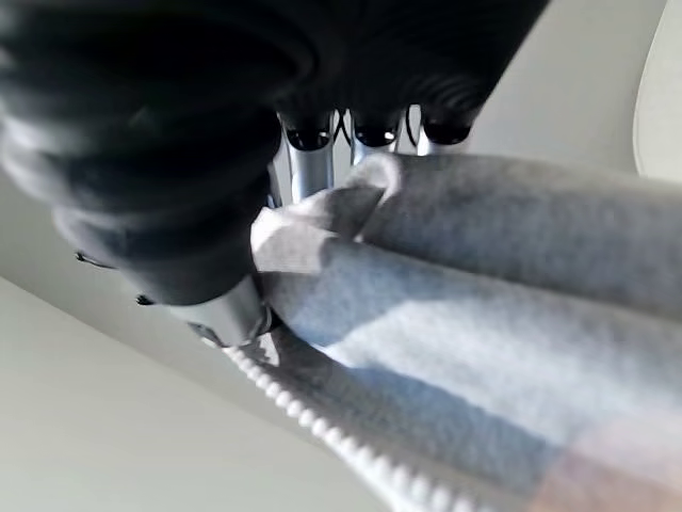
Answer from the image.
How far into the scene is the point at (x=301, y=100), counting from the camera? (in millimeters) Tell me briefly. In this image, the depth of the point at (x=301, y=100) is roughly 79mm.
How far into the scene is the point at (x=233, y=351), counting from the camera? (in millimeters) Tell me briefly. In this image, the depth of the point at (x=233, y=351) is roughly 101mm.
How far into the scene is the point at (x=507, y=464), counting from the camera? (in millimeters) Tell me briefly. In this image, the depth of the point at (x=507, y=464) is roughly 69mm.
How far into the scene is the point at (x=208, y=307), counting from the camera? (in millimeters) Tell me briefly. In this image, the depth of the point at (x=208, y=307) is roughly 83mm.
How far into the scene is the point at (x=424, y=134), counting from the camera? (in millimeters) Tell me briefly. In this image, the depth of the point at (x=424, y=134) is roughly 110mm.
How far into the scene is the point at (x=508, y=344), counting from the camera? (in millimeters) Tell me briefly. In this image, the depth of the point at (x=508, y=344) is roughly 70mm.
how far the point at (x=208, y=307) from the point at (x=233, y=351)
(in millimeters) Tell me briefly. Going straight from the point at (x=208, y=307) to the point at (x=233, y=351) covers 23mm.
